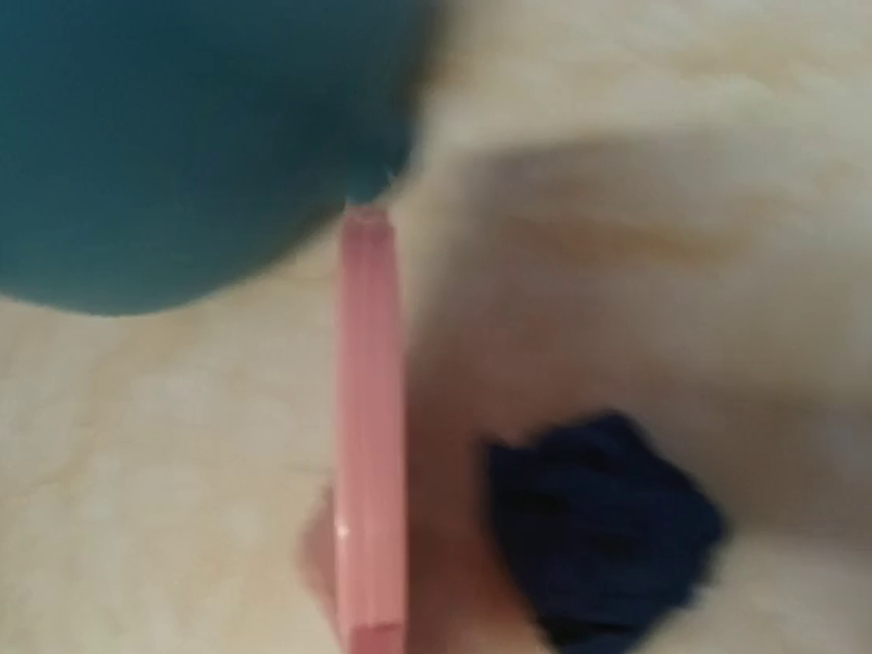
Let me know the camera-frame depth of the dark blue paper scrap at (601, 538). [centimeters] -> about 16.2 cm
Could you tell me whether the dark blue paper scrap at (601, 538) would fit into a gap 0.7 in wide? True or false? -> false
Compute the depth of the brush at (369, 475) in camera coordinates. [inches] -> about 4.1 in
